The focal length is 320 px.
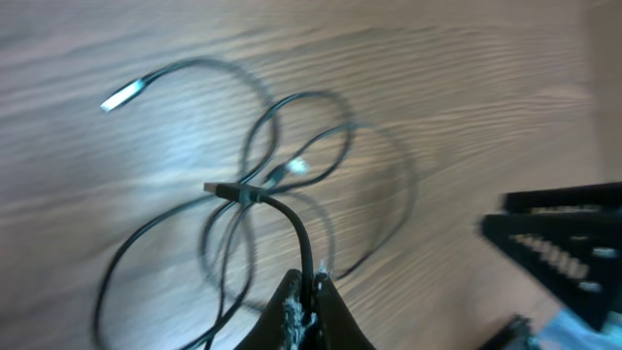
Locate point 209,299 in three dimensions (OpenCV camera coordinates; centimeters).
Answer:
(-9.4, 11.4, 28.9)

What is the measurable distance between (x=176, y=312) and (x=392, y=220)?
0.261 meters

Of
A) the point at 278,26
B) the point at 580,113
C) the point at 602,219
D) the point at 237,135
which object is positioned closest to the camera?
the point at 602,219

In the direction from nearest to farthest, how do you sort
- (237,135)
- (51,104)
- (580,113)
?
(51,104)
(237,135)
(580,113)

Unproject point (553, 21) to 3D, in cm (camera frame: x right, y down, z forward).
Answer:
(47.8, -30.4, 61.8)

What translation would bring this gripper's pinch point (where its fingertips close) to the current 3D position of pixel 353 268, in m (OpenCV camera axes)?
(0.049, 0.076, 0.274)

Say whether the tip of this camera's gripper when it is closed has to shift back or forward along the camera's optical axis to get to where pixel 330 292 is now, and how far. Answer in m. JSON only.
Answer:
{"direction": "back", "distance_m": 0.018}

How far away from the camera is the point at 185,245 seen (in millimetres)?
279

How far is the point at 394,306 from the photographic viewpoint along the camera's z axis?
1.315 ft

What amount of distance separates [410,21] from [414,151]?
0.570ft

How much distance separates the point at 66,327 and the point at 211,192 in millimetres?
146

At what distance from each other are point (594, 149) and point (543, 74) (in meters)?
0.259

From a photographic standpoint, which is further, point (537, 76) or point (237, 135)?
point (537, 76)

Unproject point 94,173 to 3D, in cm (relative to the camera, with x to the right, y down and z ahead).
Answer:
(-17.1, -0.1, 24.7)

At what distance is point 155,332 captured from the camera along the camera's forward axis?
0.876 ft

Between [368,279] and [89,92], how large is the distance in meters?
0.337

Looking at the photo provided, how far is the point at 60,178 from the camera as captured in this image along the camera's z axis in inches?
9.30

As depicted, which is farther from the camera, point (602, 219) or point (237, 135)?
point (237, 135)

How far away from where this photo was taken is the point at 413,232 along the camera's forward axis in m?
0.419

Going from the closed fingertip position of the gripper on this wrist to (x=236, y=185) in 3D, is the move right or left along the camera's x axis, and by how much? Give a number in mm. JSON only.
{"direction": "left", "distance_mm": 71}

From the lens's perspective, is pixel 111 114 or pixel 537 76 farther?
pixel 537 76

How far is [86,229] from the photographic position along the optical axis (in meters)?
0.244

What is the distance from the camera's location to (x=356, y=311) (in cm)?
37.1

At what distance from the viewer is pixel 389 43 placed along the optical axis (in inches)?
15.82

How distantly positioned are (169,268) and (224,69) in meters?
0.187

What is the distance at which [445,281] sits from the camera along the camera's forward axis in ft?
1.476

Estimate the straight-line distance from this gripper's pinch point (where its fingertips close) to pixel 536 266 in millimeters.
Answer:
172
